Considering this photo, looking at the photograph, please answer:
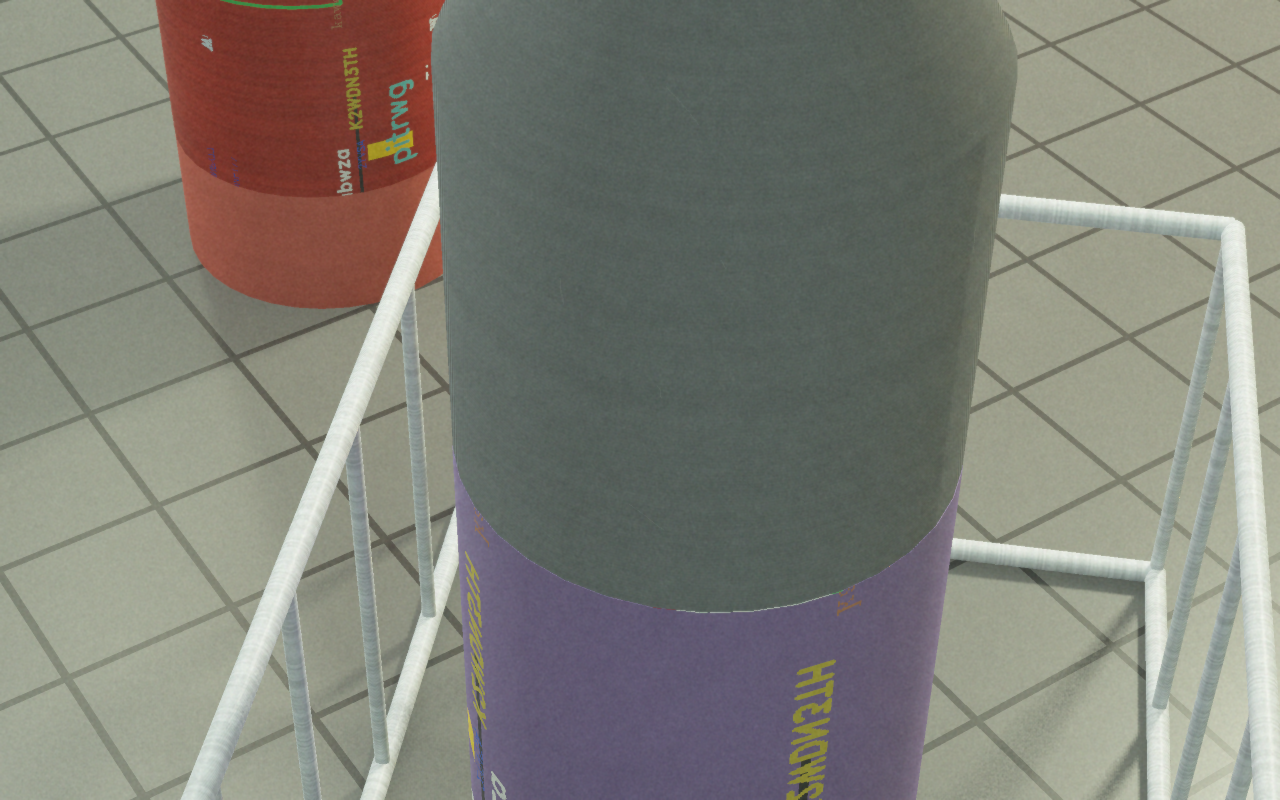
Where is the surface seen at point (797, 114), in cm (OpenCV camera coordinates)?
(2.1, -3.8, 30.5)

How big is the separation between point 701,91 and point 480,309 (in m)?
0.058

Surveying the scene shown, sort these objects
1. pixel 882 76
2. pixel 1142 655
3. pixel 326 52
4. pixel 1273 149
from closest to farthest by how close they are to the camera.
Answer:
pixel 882 76
pixel 1142 655
pixel 326 52
pixel 1273 149

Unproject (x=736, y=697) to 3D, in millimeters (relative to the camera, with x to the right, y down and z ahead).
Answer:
(16, 49, 371)

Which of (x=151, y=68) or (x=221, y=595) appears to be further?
(x=151, y=68)

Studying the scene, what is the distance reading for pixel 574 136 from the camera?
1.018 feet

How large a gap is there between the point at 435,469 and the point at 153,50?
237 millimetres

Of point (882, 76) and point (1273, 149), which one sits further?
point (1273, 149)

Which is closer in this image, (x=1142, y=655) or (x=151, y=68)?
(x=1142, y=655)

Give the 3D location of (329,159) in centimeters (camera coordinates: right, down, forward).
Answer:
(-8.6, -6.7, 63.0)

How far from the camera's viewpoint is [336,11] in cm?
60.1

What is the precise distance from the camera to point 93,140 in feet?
2.390

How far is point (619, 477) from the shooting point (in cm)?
34.3

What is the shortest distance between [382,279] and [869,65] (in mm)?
370

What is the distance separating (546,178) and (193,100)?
34.2 cm

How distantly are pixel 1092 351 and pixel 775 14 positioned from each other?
371mm

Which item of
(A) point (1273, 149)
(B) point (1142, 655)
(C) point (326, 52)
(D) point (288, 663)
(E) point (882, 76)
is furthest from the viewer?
(A) point (1273, 149)

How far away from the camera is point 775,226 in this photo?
1.014 feet

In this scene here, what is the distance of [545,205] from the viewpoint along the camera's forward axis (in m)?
0.317

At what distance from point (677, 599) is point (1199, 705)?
0.532 feet

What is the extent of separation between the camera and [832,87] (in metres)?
0.306

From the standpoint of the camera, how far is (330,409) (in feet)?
2.066

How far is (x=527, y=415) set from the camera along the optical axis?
34.6cm
